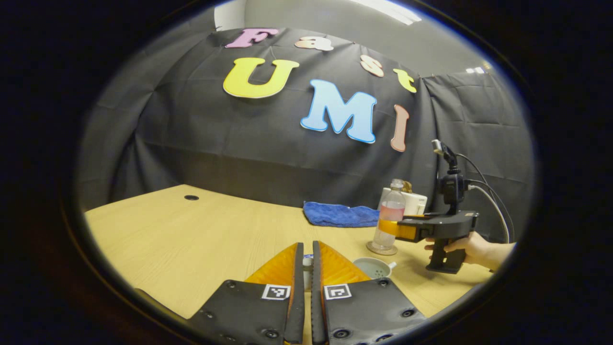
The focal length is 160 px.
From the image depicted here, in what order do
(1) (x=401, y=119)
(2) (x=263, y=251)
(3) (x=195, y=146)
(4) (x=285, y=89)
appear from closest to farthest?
(2) (x=263, y=251)
(3) (x=195, y=146)
(4) (x=285, y=89)
(1) (x=401, y=119)

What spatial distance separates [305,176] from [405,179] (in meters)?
0.613

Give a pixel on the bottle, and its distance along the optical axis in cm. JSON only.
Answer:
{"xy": [391, 216], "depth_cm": 30.5}

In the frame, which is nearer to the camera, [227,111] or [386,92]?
[227,111]

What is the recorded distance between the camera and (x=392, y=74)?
0.746m

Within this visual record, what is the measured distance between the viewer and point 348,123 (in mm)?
689

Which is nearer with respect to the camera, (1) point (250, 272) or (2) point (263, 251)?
(1) point (250, 272)

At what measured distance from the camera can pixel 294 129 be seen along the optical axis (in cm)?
64.4

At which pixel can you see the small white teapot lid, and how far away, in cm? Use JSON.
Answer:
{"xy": [307, 261], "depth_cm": 10.1}

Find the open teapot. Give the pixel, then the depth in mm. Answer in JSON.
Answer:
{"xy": [374, 267], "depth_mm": 180}

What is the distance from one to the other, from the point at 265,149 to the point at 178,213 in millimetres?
444

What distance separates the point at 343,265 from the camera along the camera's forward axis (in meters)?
0.092

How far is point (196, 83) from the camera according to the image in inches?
20.07

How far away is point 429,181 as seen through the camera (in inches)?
32.19

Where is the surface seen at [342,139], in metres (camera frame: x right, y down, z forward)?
(0.183, -0.201, 0.685)

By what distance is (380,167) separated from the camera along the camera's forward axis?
731 mm

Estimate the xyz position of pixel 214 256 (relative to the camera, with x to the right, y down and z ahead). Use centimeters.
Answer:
(-15.2, 15.2, 19.5)

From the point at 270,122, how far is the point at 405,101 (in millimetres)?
917

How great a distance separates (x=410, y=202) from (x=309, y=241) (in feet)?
1.428

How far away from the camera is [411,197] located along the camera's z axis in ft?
1.613
